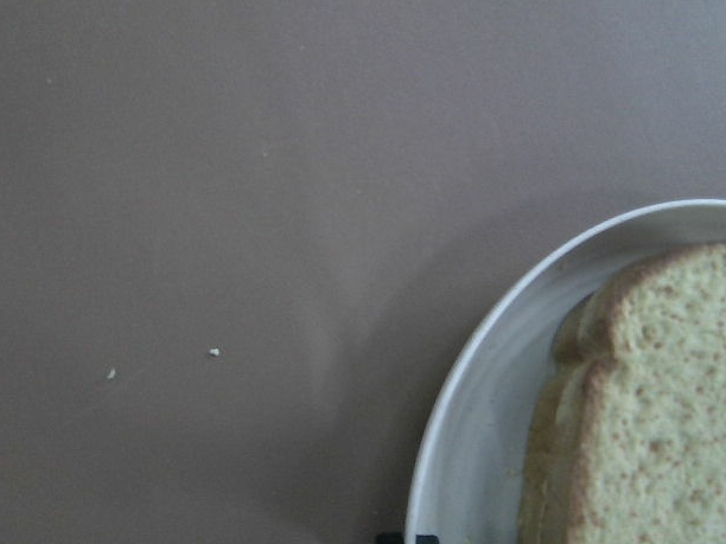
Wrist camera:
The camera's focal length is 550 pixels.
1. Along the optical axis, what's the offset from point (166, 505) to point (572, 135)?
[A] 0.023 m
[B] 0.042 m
[B]
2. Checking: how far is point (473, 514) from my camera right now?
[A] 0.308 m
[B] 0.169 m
[B]
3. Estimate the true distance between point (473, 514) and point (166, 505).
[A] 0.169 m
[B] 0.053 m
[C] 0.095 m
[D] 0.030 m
[C]
